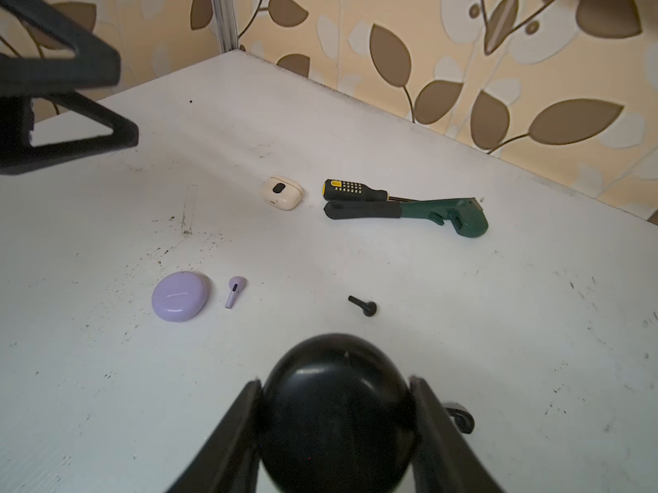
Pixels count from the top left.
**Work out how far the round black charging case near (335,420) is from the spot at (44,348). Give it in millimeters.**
~312 millimeters.

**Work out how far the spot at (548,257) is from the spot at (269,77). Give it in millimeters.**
~615 millimeters.

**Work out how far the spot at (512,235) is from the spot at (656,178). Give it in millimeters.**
~275 millimeters.

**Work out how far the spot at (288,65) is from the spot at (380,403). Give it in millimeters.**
~750 millimeters.

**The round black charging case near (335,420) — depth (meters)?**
~0.081 meters.

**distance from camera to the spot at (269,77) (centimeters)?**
~61.0 centimeters.

